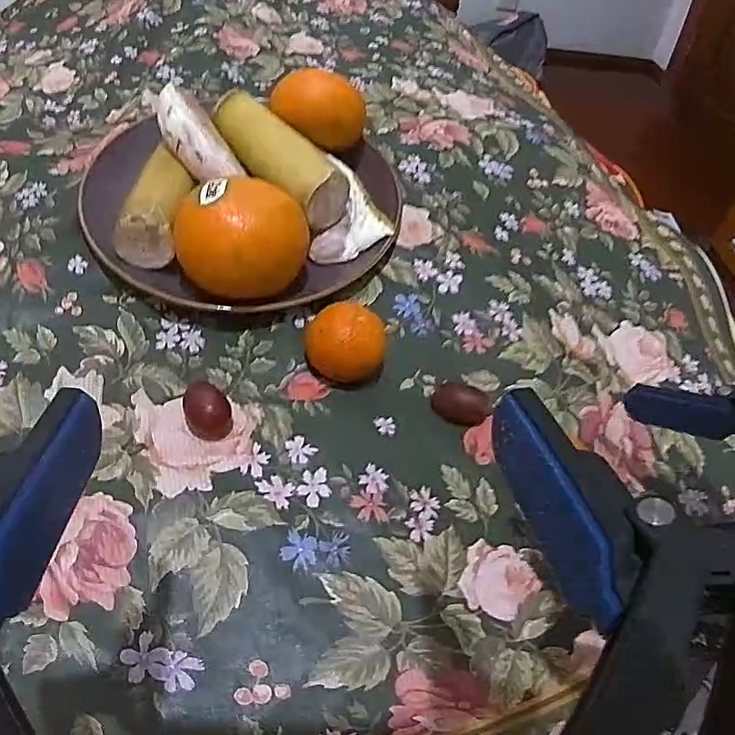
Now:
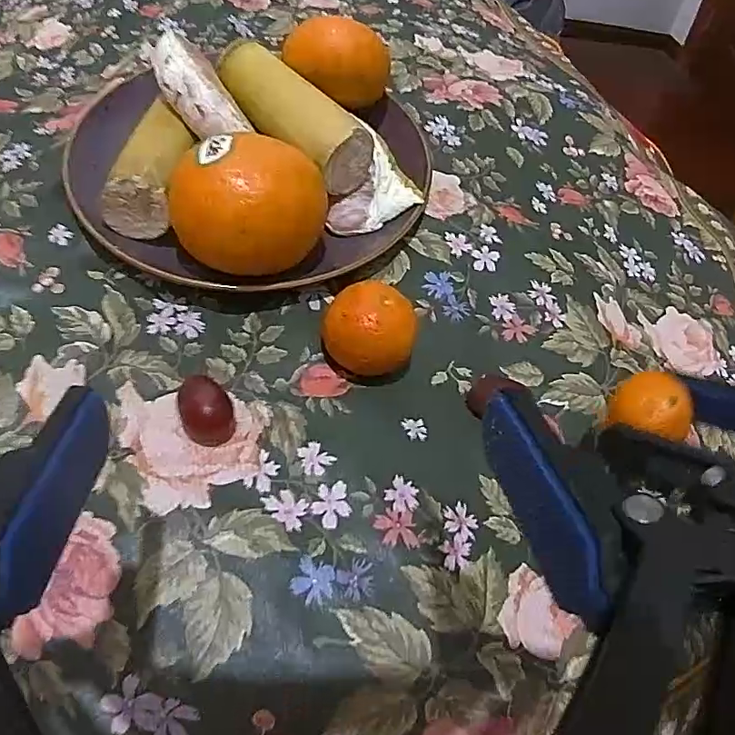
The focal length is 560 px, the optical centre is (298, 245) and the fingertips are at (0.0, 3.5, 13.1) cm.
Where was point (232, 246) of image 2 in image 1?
[227, 274]
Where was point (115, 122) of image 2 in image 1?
[124, 165]
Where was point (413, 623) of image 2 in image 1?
[385, 586]
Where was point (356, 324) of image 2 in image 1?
[333, 338]
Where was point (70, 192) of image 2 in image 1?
[85, 227]
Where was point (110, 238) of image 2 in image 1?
[122, 267]
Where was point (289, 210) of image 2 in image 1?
[276, 243]
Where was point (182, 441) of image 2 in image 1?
[187, 437]
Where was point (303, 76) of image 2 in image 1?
[288, 124]
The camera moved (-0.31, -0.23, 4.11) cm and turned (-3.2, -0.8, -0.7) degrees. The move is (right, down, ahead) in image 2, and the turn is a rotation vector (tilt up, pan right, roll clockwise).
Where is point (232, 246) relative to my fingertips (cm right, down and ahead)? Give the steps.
Match in image 1: (227, 274)
Lens distortion: small
Corrected for the turn = (227, 274) rotated by (3.2, 0.8, 0.7) degrees = (235, 242)
Parallax in y = 242 - 246 = -4 px, too small to triangulate
Depth ≈ 21.5 cm
Right of the camera = (x - centre x) × depth / focal length = (232 - 298) × 21.5 / 560 = -2.5 cm
Down from the camera = (y - centre y) × depth / focal length = (246 - 245) × 21.5 / 560 = 0.0 cm
From the fingertips = (right, down, depth) - fingertips = (-2.5, 0.0, 21.5) - (0.0, 3.5, 13.1) = (-2.5, -3.5, 8.4) cm
Would closing now pinch that exact spot? no
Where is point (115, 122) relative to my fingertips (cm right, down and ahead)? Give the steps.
Match in image 1: (124, 165)
Lens distortion: too large to triangulate
Depth ≈ 30.4 cm
Right of the camera ≈ -10.5 cm
Down from the camera ≈ -7.1 cm
From the fingertips = (right, down, depth) - fingertips = (-10.5, -7.1, 30.4) - (0.0, 3.5, 13.1) = (-10.5, -10.6, 17.3) cm
Would closing now pinch that exact spot? no
